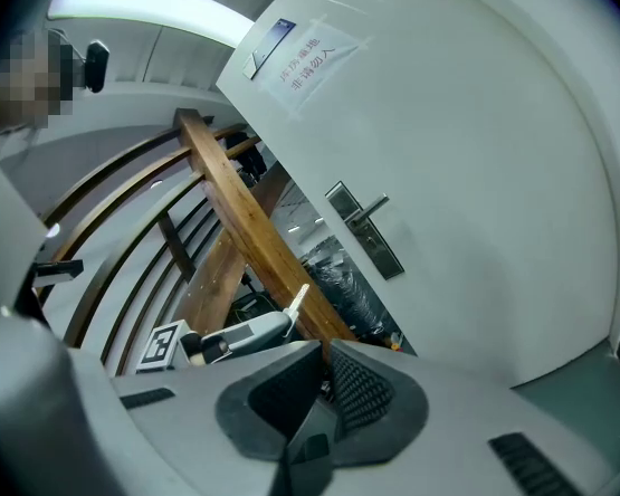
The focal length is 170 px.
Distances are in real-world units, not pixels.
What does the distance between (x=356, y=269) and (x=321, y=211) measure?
859mm

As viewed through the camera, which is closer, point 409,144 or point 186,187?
point 409,144

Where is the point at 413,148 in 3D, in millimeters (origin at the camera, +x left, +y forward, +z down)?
(-255, 349, -258)

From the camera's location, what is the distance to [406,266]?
45.6cm

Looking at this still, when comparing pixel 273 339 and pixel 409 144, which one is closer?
pixel 273 339

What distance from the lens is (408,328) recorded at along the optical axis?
509 mm

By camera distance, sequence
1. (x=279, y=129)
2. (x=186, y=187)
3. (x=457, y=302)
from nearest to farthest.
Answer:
1. (x=457, y=302)
2. (x=279, y=129)
3. (x=186, y=187)

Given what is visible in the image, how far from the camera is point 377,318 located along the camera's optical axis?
46.56 inches

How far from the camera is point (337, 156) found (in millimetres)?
465

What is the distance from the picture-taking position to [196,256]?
1.851 metres

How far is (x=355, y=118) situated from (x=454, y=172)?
295 millimetres

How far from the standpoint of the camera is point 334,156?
47.0 centimetres

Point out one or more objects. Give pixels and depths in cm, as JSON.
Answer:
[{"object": "lock plate", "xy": [366, 232], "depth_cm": 48.7}]

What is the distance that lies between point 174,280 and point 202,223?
0.822 m

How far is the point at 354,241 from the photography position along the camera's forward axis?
525 mm

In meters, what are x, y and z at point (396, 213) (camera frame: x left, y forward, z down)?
(-0.236, 0.429, -0.097)

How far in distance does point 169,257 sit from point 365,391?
7.714 feet

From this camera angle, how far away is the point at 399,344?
43.53 inches
